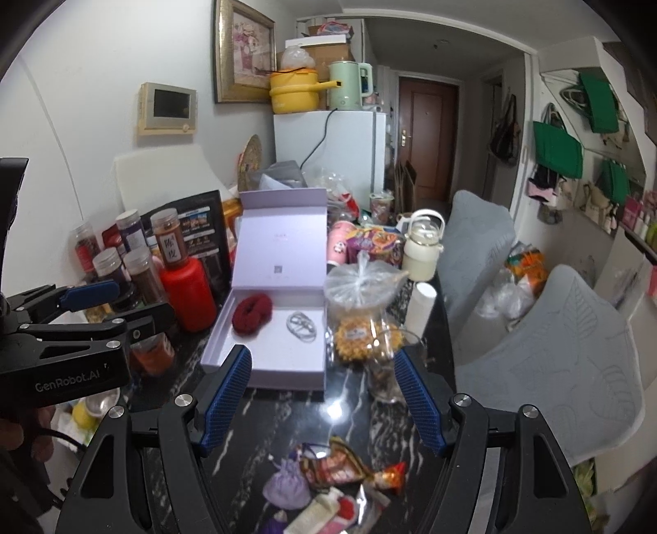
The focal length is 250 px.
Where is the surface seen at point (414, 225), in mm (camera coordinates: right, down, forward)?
(232, -141, 604)

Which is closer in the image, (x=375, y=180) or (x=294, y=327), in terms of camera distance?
(x=294, y=327)

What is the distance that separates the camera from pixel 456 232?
2.682ft

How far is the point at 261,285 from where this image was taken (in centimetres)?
56.2

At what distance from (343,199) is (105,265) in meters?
0.774

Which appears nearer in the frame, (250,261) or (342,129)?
(250,261)

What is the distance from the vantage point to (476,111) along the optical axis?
88.56 inches

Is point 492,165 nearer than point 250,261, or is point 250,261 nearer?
point 250,261

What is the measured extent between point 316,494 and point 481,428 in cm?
32.3

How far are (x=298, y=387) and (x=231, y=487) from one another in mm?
212

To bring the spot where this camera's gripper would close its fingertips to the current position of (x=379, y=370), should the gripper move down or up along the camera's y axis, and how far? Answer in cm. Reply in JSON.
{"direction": "down", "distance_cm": 9.1}

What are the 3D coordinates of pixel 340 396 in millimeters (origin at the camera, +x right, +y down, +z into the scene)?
(29, 200, 403)

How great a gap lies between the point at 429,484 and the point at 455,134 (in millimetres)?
3960

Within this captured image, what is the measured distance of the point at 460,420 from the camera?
0.069 m

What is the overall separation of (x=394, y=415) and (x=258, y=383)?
0.788 ft

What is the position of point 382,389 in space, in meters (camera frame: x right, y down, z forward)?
(0.092, 0.168, 0.358)

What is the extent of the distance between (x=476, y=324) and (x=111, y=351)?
1822 mm

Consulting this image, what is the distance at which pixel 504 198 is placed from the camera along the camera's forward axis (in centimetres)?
167.6

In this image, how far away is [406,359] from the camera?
4.12 inches

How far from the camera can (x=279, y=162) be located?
2.212ft

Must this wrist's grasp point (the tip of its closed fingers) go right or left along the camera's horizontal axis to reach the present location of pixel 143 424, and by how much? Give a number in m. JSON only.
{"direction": "left", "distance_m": 0.065}

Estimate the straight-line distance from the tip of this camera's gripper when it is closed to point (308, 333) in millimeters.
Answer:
401

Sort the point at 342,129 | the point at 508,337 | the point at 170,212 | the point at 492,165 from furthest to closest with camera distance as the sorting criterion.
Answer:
the point at 492,165 > the point at 342,129 > the point at 508,337 > the point at 170,212

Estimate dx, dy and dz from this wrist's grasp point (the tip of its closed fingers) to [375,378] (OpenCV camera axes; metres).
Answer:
(0.078, 0.111, 0.226)

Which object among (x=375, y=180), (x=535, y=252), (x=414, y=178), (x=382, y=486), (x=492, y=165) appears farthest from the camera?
(x=492, y=165)

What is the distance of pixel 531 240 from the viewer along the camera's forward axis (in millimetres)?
1533

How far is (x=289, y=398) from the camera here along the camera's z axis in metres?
0.402
